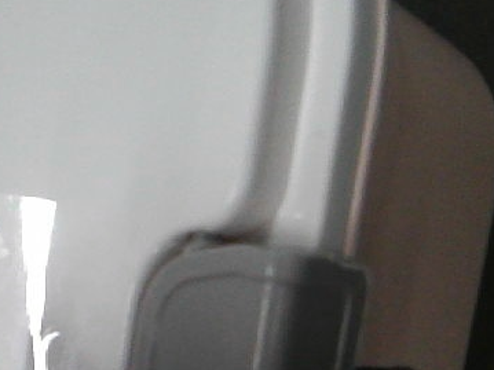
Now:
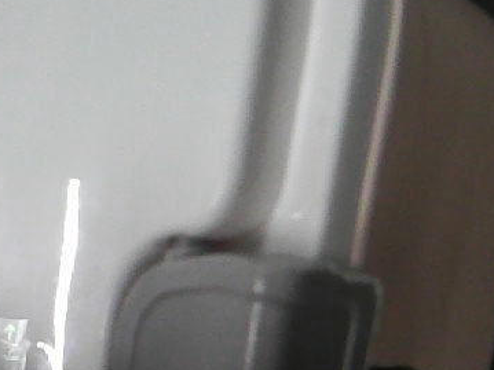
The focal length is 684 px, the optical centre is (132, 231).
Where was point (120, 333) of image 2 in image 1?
[142, 319]
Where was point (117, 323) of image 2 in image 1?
[139, 311]
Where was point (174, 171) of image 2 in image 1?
[191, 175]
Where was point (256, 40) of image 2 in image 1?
[264, 62]
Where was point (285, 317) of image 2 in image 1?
[292, 297]
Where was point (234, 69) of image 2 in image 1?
[245, 87]
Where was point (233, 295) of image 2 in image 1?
[246, 279]
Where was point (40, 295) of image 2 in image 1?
[63, 290]
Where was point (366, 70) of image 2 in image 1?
[357, 88]
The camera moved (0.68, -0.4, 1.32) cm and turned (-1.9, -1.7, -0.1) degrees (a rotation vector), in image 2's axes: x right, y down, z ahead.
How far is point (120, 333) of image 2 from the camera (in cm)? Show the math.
Same point in image 1: (142, 319)
Lens distortion: small
With the camera's turn undone = (142, 319) rotated by (1.9, 1.7, 0.1) degrees = (162, 296)
Disparity in x = 162 - 120 = 42 px
Pixels from centre = 162 - 132 = 30 px
Depth = (focal length * move right - pixels from centre * move ahead) / disparity = (684 * 0.68 - 30 * 1.32) / 42 = (465.12 - 39.6) / 42 = 425.52 / 42 = 10.1 cm
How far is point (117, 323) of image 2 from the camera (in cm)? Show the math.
Same point in image 1: (139, 311)
Lens distortion: small
With the camera's turn undone = (139, 311) rotated by (1.9, 1.7, 0.1) degrees = (159, 288)
Disparity in x = 159 - 117 = 42 px
Pixels from centre = 159 - 132 = 27 px
Depth = (focal length * move right - pixels from centre * move ahead) / disparity = (684 * 0.68 - 27 * 1.32) / 42 = (465.12 - 35.64) / 42 = 429.48 / 42 = 10.2 cm
